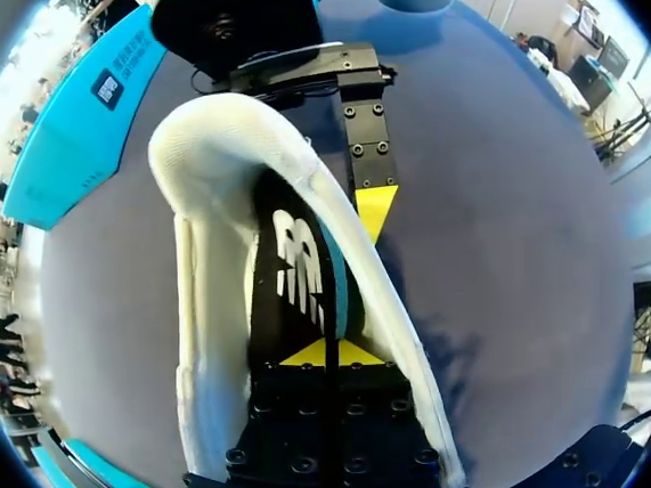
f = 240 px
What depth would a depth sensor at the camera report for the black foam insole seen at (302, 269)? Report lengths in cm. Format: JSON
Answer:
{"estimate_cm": 10.5}
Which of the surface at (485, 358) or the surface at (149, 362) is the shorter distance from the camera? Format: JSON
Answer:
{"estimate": "surface at (485, 358)"}
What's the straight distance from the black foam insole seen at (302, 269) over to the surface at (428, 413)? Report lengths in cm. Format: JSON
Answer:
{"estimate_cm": 7.7}
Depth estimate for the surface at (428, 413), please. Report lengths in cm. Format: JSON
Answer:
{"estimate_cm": 6.2}
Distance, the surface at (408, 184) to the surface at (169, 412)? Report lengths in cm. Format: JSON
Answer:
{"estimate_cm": 28.2}
